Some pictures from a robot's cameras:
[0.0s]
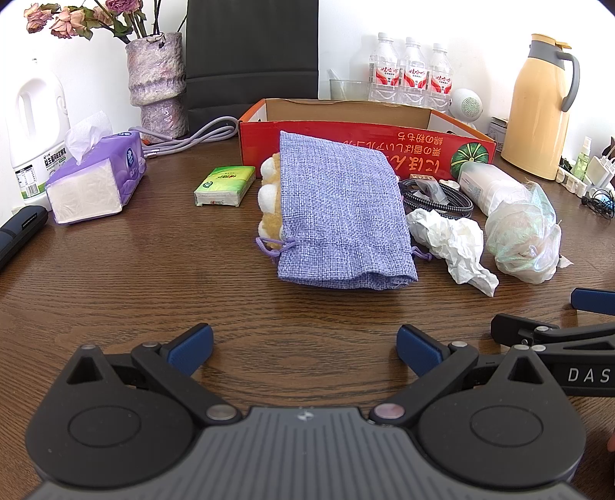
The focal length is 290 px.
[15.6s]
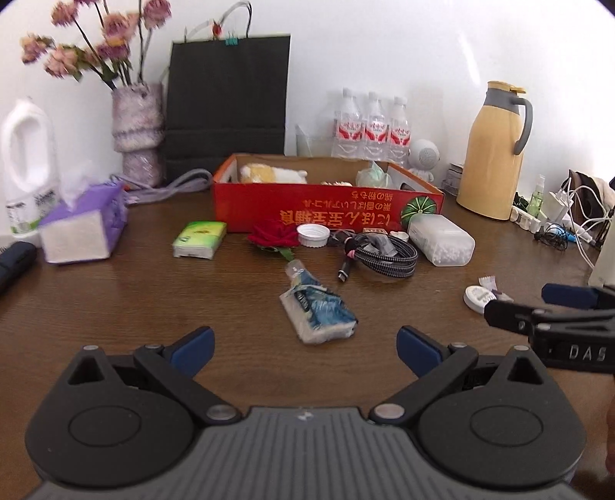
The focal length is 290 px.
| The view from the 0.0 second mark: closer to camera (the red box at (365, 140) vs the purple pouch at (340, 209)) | the purple pouch |
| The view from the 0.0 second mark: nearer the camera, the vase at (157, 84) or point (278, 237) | point (278, 237) |
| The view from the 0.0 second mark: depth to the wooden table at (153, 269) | 0.200 m |
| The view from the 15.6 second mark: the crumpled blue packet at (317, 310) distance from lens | 0.223 m |
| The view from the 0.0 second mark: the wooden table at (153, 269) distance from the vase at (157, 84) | 0.450 m |
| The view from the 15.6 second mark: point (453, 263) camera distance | 0.334 m |
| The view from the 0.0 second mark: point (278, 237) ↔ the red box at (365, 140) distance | 0.187 m |
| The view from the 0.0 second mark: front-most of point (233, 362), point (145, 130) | point (233, 362) |
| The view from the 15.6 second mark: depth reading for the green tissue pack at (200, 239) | 0.316 m |
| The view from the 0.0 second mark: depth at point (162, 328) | 0.157 m |
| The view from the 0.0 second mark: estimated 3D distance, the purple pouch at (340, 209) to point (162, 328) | 0.138 m |
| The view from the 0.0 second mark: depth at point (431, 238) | 0.194 m |
